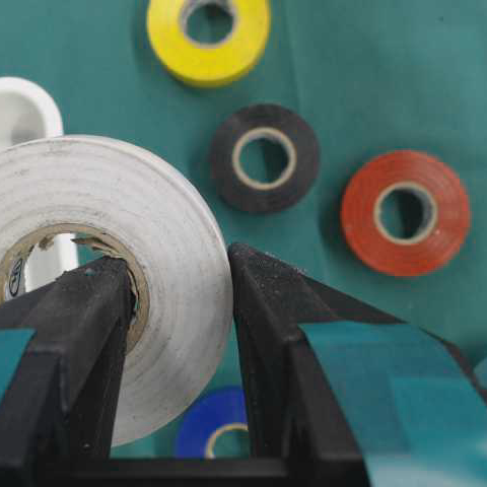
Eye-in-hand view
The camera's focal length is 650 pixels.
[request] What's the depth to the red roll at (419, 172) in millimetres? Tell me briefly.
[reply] I'd estimate 387 mm.
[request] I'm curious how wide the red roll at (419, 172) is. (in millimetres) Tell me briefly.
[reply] 75 mm wide.
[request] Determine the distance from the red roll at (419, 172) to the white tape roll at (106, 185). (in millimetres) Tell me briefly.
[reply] Looks like 293 mm.
